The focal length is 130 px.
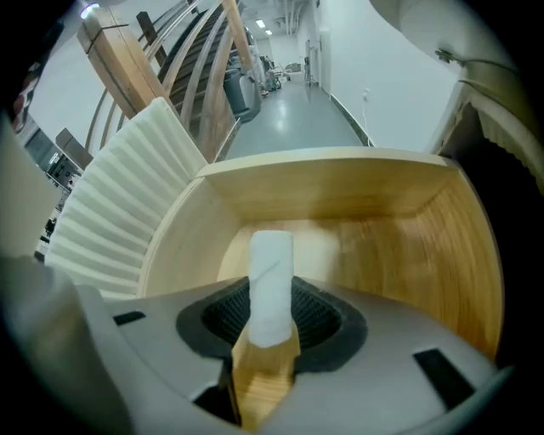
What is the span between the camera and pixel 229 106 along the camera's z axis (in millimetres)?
1145

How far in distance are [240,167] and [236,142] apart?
4.797 ft

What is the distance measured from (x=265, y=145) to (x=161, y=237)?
1303 millimetres

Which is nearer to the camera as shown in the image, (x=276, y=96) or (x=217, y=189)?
(x=217, y=189)

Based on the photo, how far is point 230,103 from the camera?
1197 mm

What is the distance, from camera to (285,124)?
1.331m

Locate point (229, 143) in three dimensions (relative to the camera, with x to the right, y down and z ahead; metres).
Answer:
(-0.450, -0.776, 1.224)

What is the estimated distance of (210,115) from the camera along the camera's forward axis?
0.876 metres

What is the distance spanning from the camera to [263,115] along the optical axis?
1.550 m

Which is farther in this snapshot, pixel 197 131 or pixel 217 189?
pixel 197 131

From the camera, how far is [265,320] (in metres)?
0.083

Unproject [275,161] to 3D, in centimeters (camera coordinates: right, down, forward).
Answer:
(0.3, -4.2, 9.6)

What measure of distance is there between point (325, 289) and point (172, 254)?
0.424ft

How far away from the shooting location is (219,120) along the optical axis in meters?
1.019

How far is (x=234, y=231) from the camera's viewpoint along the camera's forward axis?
0.600ft

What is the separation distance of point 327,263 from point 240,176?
0.452ft

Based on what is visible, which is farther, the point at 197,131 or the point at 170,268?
the point at 197,131

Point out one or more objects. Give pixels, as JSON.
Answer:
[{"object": "open drawer", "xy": [399, 246]}]
